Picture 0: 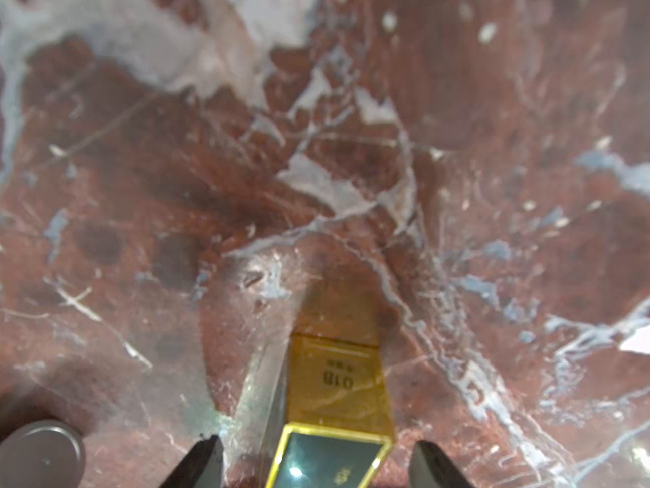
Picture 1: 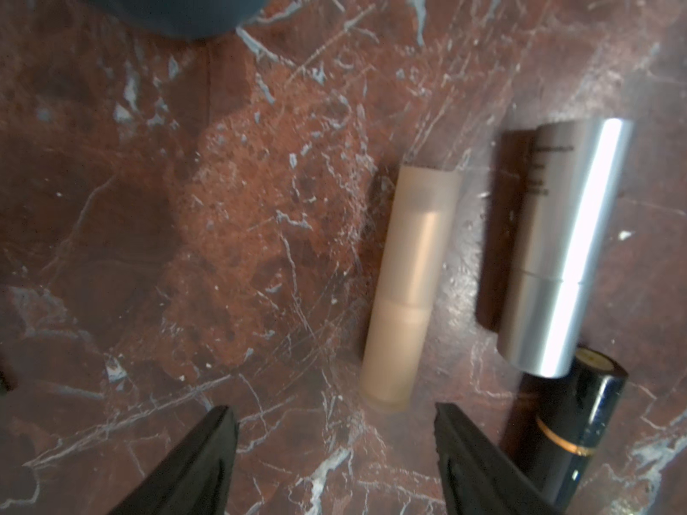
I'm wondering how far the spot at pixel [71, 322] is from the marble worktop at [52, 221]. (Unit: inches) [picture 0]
1.0 inches
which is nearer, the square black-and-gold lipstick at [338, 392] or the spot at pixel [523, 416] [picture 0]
The square black-and-gold lipstick at [338, 392]
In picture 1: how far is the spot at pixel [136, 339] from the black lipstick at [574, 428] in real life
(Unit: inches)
7.1 inches
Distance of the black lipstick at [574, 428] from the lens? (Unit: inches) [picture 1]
4.3 inches
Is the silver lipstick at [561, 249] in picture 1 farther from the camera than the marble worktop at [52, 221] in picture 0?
Yes
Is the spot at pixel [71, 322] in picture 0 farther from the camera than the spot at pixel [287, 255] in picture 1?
No
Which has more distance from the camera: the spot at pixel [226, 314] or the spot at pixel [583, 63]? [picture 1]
The spot at pixel [226, 314]
